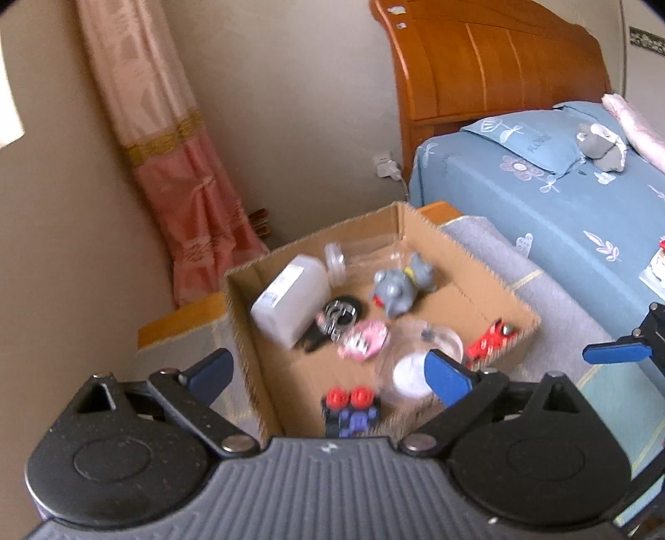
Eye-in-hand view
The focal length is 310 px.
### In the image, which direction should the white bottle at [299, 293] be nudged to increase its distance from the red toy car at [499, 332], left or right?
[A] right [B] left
B

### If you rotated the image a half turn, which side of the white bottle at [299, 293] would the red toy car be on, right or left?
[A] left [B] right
A

